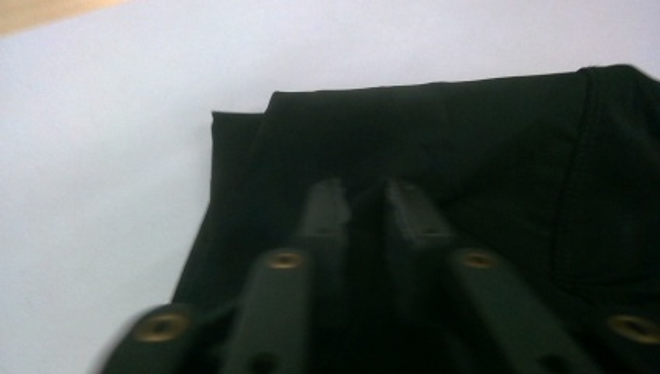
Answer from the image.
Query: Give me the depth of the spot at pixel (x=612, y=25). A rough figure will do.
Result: 8 inches
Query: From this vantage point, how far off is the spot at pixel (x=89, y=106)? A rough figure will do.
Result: 5 inches
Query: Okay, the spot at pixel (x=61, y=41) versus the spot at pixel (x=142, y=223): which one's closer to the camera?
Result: the spot at pixel (x=142, y=223)
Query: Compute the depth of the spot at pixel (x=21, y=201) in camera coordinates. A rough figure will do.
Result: 4 inches
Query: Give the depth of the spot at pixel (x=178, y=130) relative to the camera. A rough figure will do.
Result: 5 inches
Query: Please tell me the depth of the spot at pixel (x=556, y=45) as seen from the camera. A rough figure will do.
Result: 7 inches
